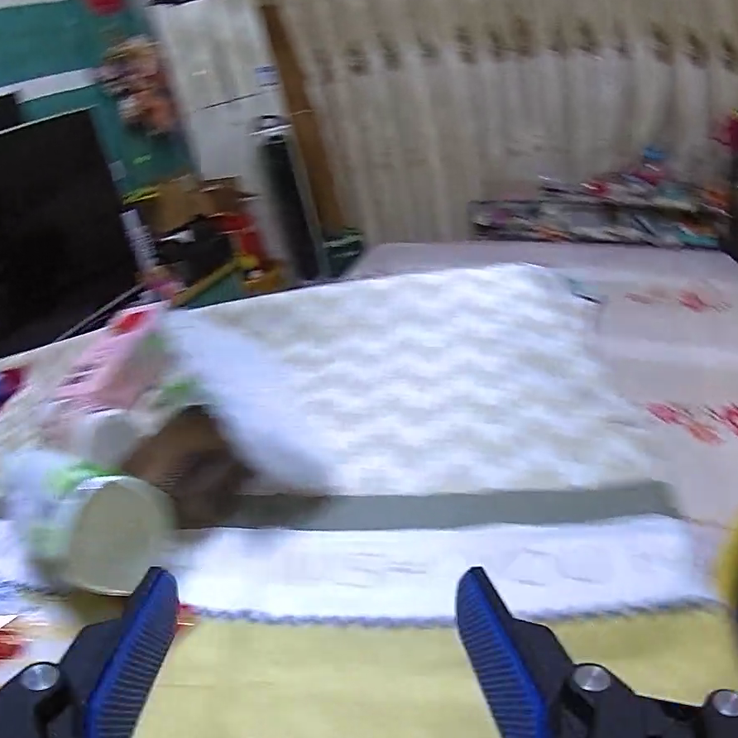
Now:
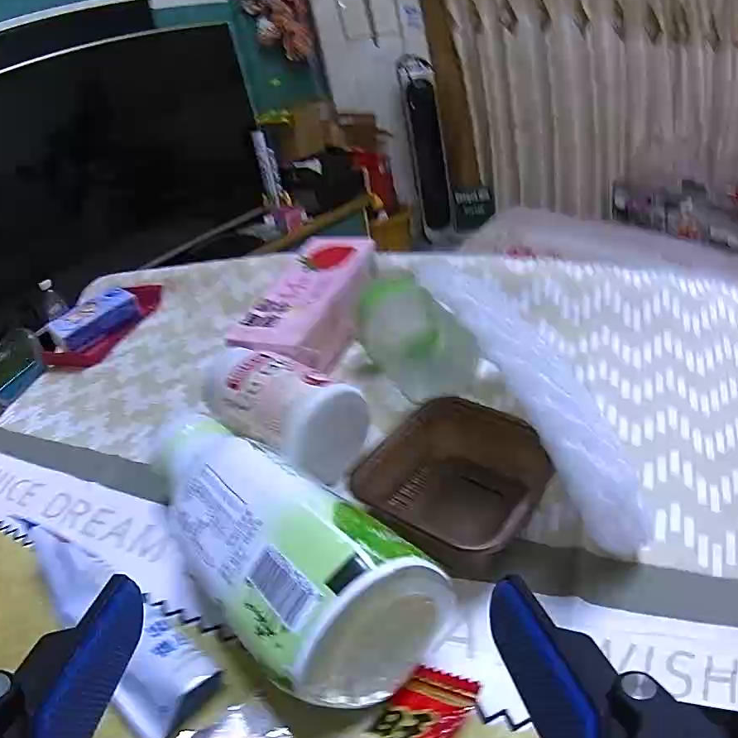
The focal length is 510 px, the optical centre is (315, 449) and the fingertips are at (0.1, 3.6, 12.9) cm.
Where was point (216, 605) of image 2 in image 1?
[45, 575]
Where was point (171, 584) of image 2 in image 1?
[20, 570]
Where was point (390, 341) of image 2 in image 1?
[169, 377]
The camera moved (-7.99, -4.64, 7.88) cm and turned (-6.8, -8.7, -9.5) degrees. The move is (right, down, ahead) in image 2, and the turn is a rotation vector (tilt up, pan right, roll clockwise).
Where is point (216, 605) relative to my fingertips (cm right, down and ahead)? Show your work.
Match in image 1: (45, 575)
Lens distortion: significant, but it mostly cancels in the depth
Without the rotation = (45, 575) rotated by (6.8, 8.7, 9.5) degrees = (130, 470)
Parallax in y = 470 − 605 = -135 px
Pixels from centre = 470 − 449 = 21 px
Depth = (focal length × move down − pixels from centre × move ahead) ÷ parallax = (510 × (-4.64) − 21 × 7.88) ÷ (-135) = (-2366.4 − 165.48) ÷ (-135) = -2531.88 ÷ (-135) = 18.8 cm
Right of the camera ≈ -3.8 cm
Down from the camera ≈ 6.0 cm
From the fingertips = (right, down, depth) − fingertips = (-3.8, 6.0, 18.8) − (0.1, 3.6, 12.9) = (-3.9, 2.4, 5.9) cm
Would the fingertips close on that exact spot? no
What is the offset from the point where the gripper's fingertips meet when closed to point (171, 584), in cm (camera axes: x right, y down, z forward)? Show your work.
Match in image 1: (20, 570)
Lens distortion: significant, but it mostly cancels in the depth
Without the rotation = (20, 570) rotated by (6.8, 8.7, 9.5) degrees = (109, 462)
Parallax in y = 462 − 584 = -122 px
Pixels from centre = 462 − 449 = 13 px
Depth = (focal length × move down − pixels from centre × move ahead) ÷ parallax = (510 × (-4.64) − 13 × 7.88) ÷ (-122) = (-2366.4 − 102.44) ÷ (-122) = -2468.84 ÷ (-122) = 20.2 cm
Right of the camera ≈ -6.0 cm
Down from the camera ≈ 5.6 cm
From the fingertips = (right, down, depth) − fingertips = (-6.0, 5.6, 20.2) − (0.1, 3.6, 12.9) = (-6.1, 2.0, 7.3) cm
Would the fingertips close on that exact spot? no
